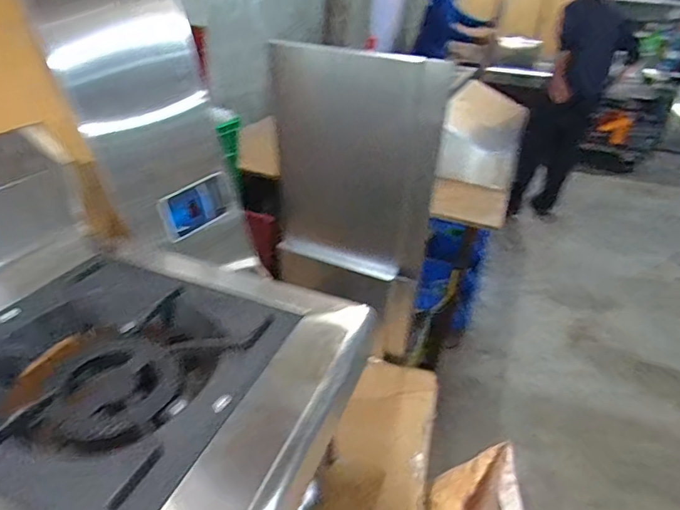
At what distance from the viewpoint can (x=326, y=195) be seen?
1.002 metres

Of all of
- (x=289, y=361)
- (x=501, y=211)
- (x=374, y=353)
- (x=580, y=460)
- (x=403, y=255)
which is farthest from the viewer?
(x=580, y=460)

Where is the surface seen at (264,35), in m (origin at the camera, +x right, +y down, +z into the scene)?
(-0.347, -1.012, 2.234)

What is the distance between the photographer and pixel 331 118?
2.998 feet

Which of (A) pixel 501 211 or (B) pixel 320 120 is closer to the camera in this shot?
(B) pixel 320 120

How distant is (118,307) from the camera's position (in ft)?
1.786

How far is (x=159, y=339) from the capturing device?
52.7cm

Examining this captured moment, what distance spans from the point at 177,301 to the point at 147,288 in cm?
4.2

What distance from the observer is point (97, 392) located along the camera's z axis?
18.64 inches

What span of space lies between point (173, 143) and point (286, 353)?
16.08 inches

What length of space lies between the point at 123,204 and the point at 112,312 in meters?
0.205

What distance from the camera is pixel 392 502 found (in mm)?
911

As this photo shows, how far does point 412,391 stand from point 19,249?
34.93 inches

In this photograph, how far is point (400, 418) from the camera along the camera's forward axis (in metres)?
1.103

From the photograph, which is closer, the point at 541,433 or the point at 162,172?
the point at 162,172

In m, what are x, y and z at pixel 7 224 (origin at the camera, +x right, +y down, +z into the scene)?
(-0.448, -0.041, 0.633)

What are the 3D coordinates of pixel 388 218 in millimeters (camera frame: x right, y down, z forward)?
(96, -72, 988)

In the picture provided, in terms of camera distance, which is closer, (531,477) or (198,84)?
(198,84)

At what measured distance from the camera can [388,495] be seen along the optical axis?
0.914 metres

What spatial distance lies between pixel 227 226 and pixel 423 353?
146.0cm

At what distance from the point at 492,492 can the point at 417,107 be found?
36.14 inches

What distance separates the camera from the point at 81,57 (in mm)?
677

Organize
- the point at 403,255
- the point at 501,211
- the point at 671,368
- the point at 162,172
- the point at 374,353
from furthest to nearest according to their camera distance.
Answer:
the point at 671,368
the point at 501,211
the point at 374,353
the point at 403,255
the point at 162,172
